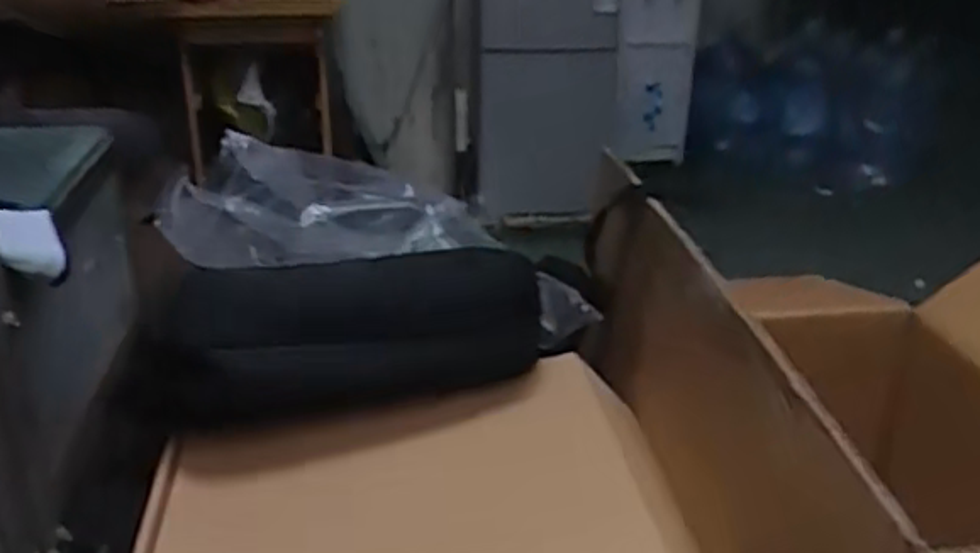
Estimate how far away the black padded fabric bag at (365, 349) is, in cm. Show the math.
Endpoints: (149, 351), (540, 323)
Real size ~ 30.1 cm
Size in pixels = sqrt((540 - 149)**2 + (351 - 323)**2) = 392 px
Focal length ~ 950 px
Depth = focal length * real size / size in pixels = 950 * 30.1 / 392 = 72.9 cm
